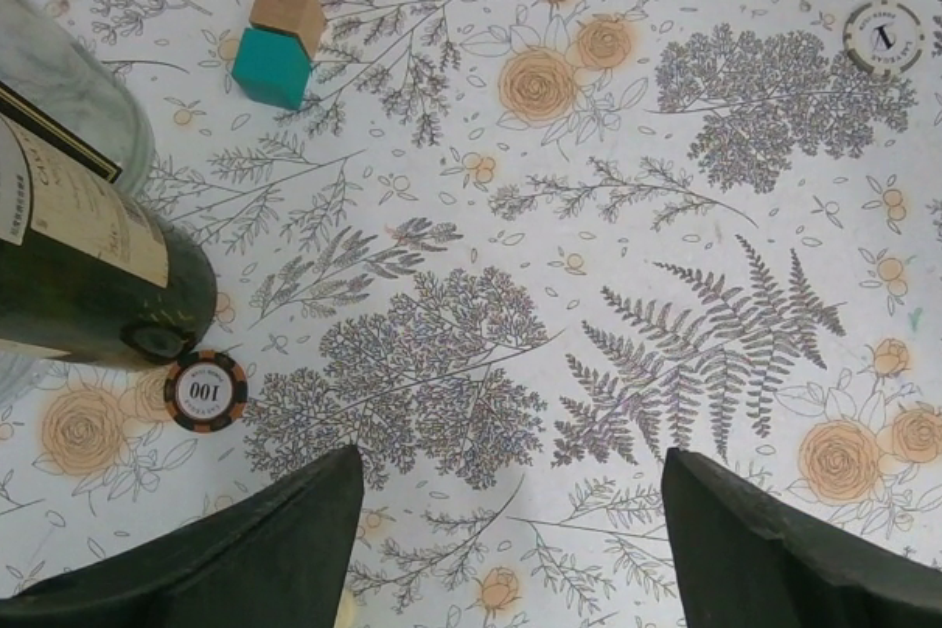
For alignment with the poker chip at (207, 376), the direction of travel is left.
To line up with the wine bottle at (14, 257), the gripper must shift left.
